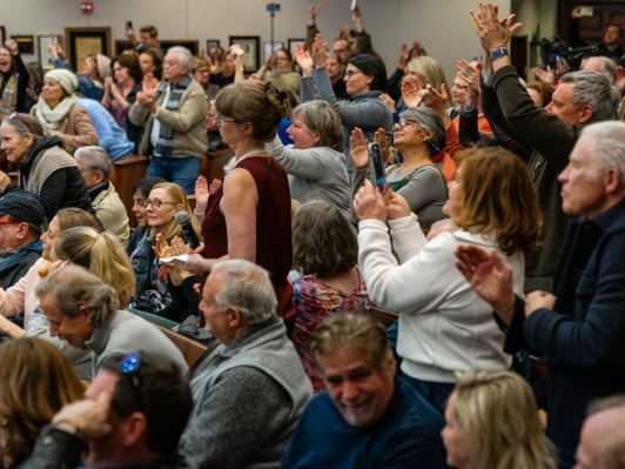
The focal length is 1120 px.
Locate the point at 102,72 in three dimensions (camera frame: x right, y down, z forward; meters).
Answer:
(-2.34, -1.81, 12.56)

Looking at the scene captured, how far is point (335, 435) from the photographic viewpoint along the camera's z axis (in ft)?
9.32

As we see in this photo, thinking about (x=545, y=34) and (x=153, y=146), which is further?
(x=545, y=34)

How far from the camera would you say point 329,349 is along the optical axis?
277 cm

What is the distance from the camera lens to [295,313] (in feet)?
12.7

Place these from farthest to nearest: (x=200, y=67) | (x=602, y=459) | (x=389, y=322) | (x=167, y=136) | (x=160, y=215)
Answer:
(x=200, y=67) → (x=167, y=136) → (x=160, y=215) → (x=389, y=322) → (x=602, y=459)

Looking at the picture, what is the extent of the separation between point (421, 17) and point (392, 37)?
0.45 meters

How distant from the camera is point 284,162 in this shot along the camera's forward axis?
5373mm

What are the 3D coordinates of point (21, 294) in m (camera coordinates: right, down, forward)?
(-1.29, 0.27, 4.99)

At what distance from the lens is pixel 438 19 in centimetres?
1422

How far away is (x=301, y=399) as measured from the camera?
3.18 m

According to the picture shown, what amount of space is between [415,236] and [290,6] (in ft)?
38.7

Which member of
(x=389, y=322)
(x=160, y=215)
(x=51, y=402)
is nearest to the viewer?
(x=51, y=402)

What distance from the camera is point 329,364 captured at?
277cm

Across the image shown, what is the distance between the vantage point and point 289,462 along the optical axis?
2.94 metres

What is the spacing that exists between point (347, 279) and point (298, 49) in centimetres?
264

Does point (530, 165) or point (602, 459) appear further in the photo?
point (530, 165)

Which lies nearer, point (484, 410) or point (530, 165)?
point (484, 410)

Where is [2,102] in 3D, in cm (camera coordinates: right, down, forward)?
(-295, -125, 1073)

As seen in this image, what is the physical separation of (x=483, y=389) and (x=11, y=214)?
11.8 ft

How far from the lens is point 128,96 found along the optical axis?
34.6 ft

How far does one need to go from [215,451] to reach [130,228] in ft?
16.4

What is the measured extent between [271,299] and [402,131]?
1825mm
